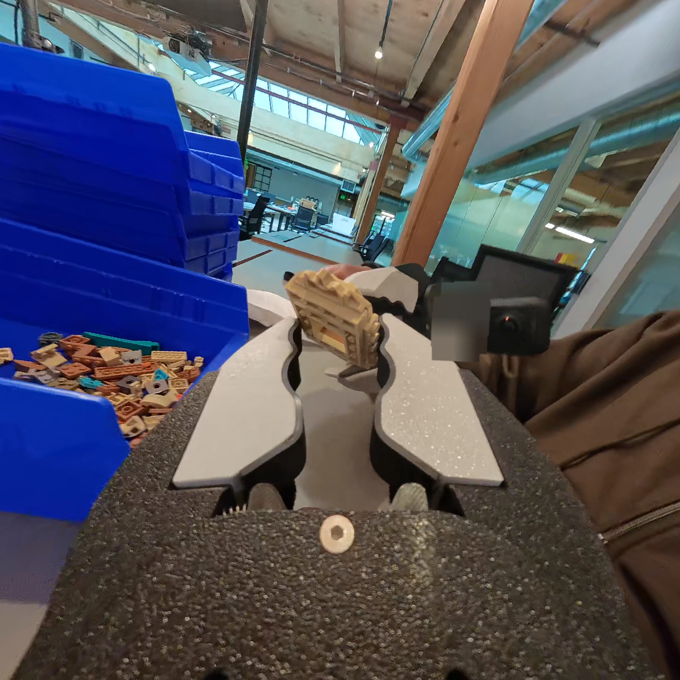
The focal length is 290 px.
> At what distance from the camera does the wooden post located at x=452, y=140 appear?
58 in.
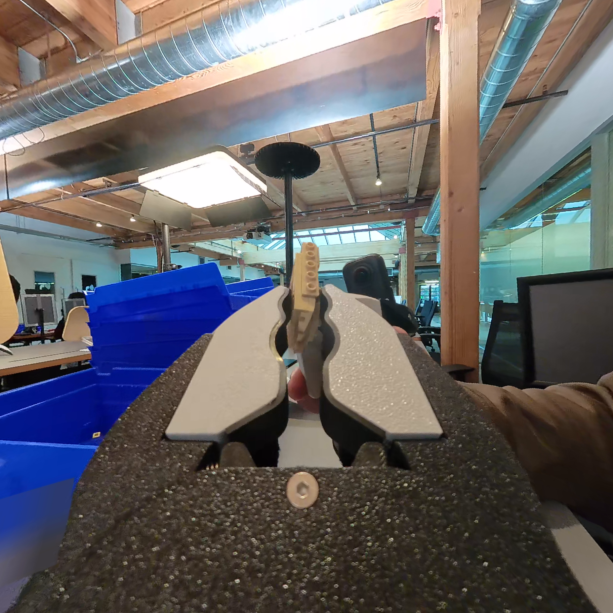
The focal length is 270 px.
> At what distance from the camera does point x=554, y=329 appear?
27 in.
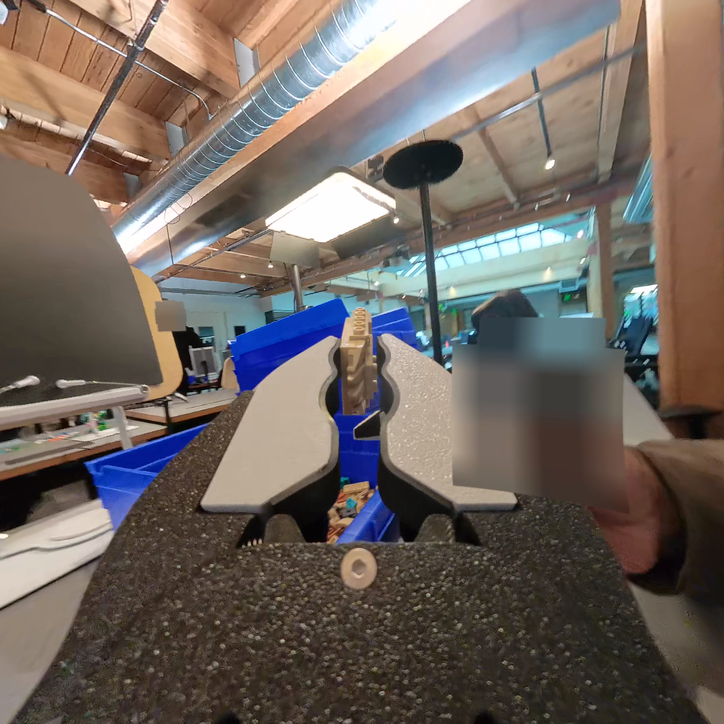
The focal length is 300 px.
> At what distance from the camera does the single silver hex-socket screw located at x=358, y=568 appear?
2 in.
